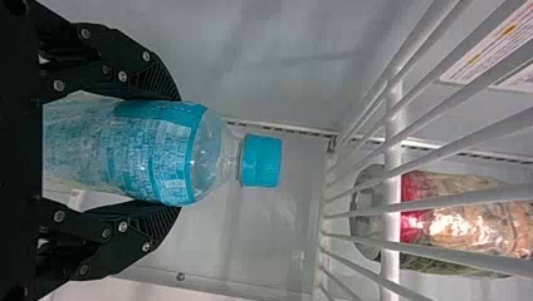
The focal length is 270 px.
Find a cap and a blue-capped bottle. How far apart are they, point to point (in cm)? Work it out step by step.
Cap: pixel (262, 147), depth ~ 16.5 cm
Blue-capped bottle: pixel (153, 151), depth ~ 14.4 cm
Gap across the image ~ 5.6 cm
Depth gap = 16.5 - 14.4 = 2.1 cm
Total distance = sqrt(gap across the image**2 + depth gap**2) = sqrt(5.6**2 + 2.1**2) = 6.0 cm
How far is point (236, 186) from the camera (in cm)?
33.5
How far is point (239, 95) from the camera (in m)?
0.254
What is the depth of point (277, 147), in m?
0.166
